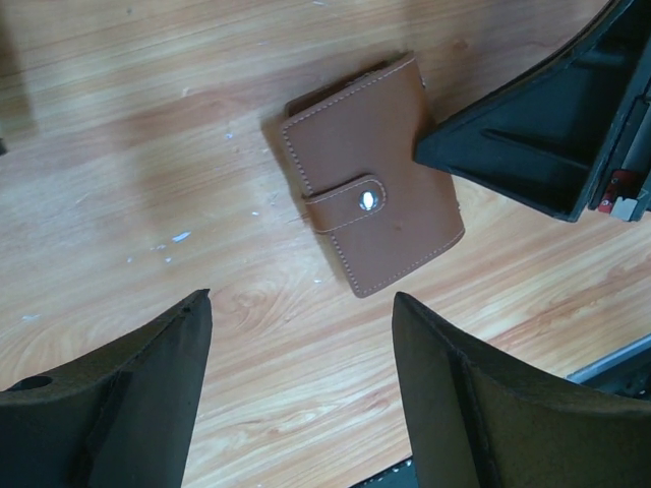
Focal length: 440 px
- what is distance of the spot at pixel (178, 296) to the camera
A: 151 mm
B: 325 mm
C: 222 mm
D: 477 mm
- C
- Is the spot at pixel (485, 417) more in the foreground than the spot at pixel (260, 242)?
A: Yes
B: No
- A
- Of the spot at pixel (42, 156) and the spot at pixel (417, 50), which one is farther from the camera?
A: the spot at pixel (42, 156)
B: the spot at pixel (417, 50)
- B
- please estimate depth for the spot at pixel (591, 67)
A: 270 mm
B: 165 mm
- B
- Need depth of the spot at pixel (212, 444) from the camera.
A: 255 mm
B: 360 mm
C: 181 mm
- A
